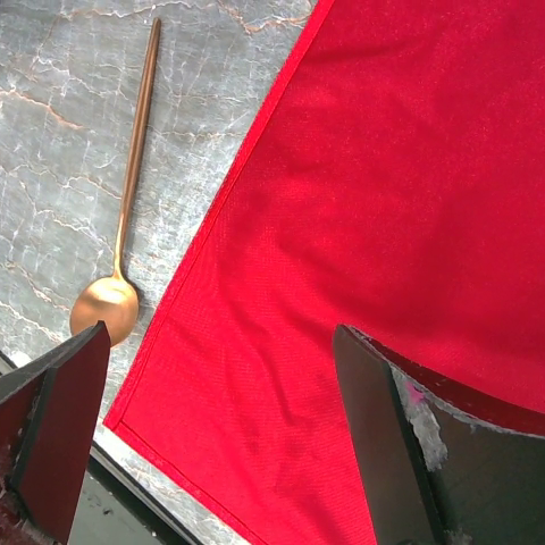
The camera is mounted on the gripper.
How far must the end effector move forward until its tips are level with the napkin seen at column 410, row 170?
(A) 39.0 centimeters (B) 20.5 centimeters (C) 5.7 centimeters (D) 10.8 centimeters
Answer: (D) 10.8 centimeters
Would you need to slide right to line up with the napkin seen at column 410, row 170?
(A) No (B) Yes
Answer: (B) Yes
